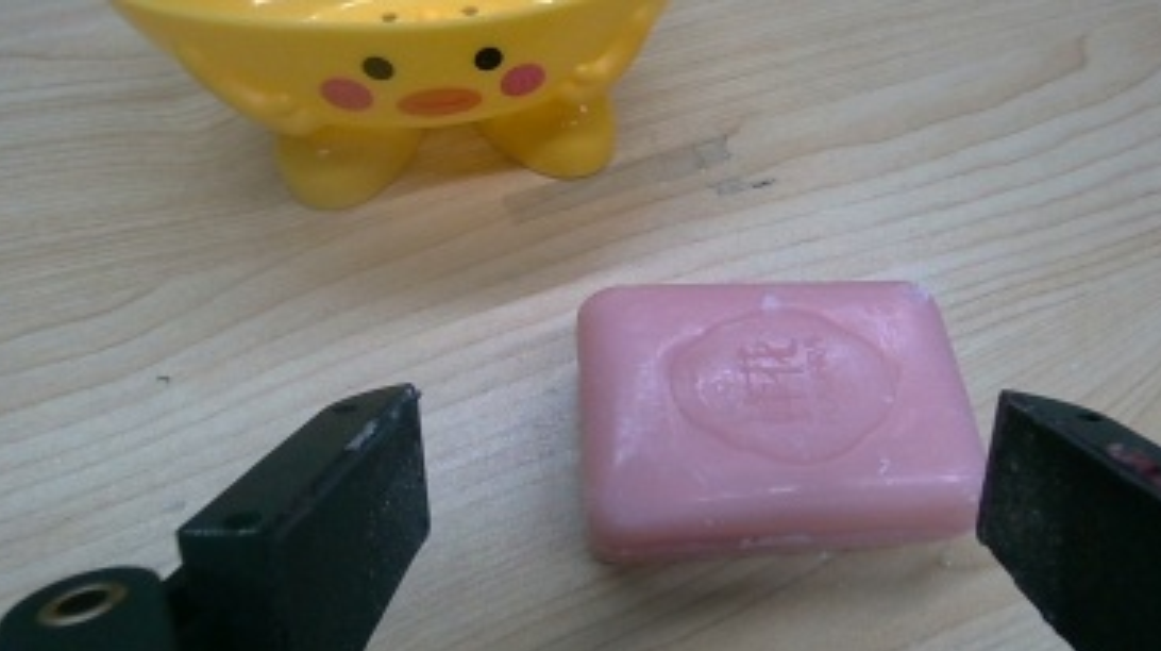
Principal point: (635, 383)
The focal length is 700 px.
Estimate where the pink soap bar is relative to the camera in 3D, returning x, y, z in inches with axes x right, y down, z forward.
(1.1, 0.3, 5.0)
